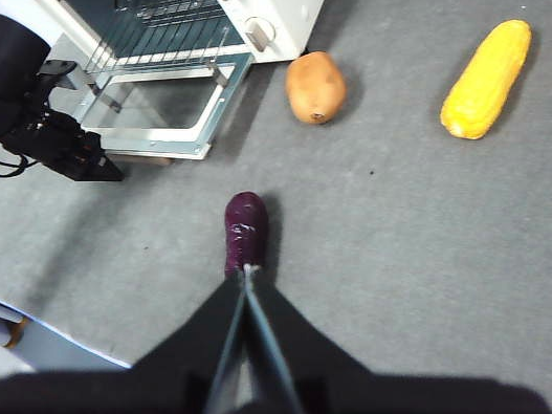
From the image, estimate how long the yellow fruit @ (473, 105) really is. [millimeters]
around 127mm

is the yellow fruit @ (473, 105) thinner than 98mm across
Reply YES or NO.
YES

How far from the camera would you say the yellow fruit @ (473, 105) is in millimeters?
around 411mm

